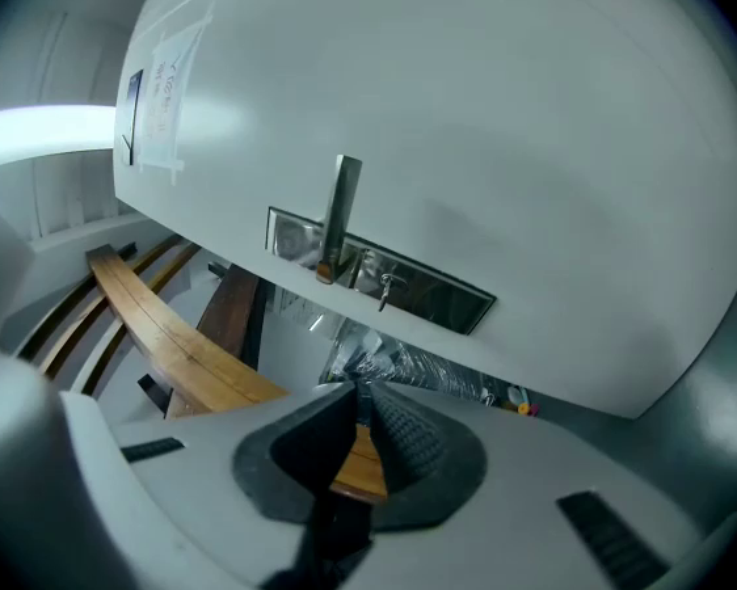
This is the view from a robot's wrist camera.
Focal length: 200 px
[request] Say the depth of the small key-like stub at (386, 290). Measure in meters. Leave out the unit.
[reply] 0.271
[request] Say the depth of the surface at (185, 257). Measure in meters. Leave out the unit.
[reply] 0.880
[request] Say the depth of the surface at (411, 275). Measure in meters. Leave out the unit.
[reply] 0.255
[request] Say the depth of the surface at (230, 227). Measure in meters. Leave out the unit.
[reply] 0.296
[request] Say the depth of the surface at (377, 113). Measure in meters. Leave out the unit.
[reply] 0.173
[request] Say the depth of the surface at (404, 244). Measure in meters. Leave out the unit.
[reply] 0.242
